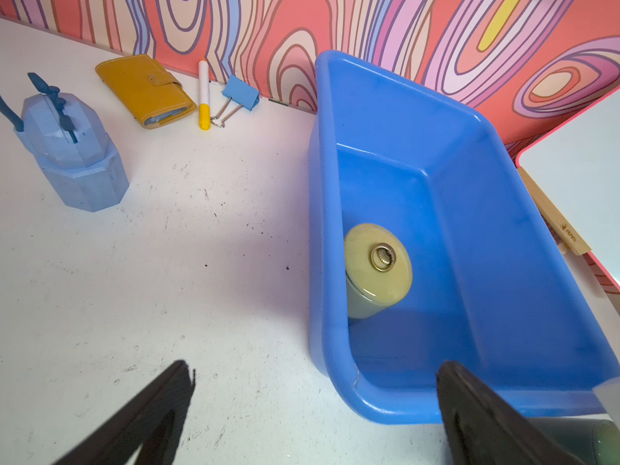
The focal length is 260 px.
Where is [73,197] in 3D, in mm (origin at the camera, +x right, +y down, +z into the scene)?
(-227, -32, 253)

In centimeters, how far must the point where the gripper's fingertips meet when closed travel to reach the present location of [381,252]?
16.9

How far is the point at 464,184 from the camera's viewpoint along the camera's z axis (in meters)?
0.43

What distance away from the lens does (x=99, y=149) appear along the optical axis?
0.750ft

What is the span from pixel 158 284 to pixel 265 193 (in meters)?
0.16

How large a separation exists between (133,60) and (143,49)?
0.07m

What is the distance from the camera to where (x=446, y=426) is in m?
0.09

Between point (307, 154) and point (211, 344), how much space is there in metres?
0.29

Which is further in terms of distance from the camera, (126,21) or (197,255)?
(126,21)

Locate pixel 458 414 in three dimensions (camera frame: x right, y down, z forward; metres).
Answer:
(0.047, 0.054, 0.083)

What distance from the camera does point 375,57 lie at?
44.3 centimetres

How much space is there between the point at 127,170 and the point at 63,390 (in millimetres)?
209

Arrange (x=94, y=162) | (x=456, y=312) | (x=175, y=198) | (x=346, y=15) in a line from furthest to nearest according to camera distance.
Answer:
(x=346, y=15), (x=456, y=312), (x=175, y=198), (x=94, y=162)

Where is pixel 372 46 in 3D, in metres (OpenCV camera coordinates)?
(0.106, -0.293, 0.430)

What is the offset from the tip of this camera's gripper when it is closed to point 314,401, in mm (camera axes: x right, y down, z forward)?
(3, 108, 164)

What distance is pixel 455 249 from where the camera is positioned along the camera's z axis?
0.42 metres

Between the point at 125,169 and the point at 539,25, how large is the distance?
25.83 inches

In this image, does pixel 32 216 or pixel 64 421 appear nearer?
pixel 64 421

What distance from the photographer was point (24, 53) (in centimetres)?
33.0

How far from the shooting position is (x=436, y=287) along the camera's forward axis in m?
0.38

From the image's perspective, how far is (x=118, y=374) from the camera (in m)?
0.22

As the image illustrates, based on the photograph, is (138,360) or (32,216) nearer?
(138,360)

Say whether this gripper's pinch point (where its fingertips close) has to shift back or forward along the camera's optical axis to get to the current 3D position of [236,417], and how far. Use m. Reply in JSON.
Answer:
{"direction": "forward", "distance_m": 0.137}

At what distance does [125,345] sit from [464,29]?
60.9 centimetres

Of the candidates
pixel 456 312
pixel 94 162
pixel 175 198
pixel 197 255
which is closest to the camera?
pixel 94 162

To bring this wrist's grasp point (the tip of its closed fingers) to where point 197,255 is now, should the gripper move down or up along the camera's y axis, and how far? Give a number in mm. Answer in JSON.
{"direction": "up", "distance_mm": 25}

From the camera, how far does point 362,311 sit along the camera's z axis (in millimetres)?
259
